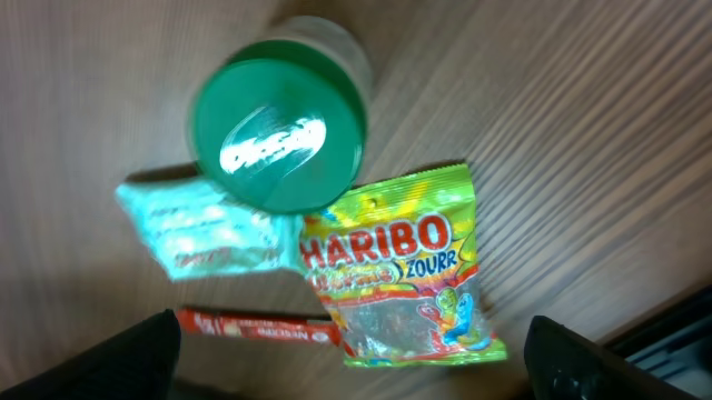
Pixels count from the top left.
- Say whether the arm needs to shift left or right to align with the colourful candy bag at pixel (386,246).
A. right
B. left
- A
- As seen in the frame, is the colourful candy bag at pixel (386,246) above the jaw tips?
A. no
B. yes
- B
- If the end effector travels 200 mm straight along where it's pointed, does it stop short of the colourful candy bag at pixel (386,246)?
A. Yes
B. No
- B
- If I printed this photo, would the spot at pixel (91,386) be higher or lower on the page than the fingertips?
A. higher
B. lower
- B
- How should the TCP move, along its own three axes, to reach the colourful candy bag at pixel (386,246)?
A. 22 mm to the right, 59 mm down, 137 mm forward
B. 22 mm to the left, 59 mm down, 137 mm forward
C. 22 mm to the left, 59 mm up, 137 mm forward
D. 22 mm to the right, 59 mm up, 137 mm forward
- A
